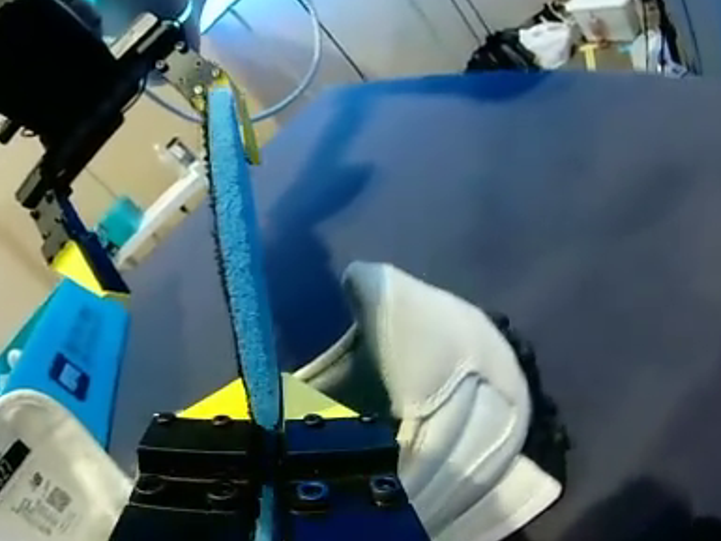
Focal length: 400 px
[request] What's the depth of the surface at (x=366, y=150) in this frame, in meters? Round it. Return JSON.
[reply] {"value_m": 0.50}
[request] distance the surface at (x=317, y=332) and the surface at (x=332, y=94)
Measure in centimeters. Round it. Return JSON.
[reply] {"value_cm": 69}
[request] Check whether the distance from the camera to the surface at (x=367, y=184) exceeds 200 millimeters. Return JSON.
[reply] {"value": true}
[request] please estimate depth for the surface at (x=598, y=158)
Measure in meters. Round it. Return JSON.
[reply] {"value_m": 0.24}
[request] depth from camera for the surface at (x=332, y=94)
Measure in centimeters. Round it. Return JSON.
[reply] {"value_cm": 83}
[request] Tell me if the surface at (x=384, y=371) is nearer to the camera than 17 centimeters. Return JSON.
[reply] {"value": true}
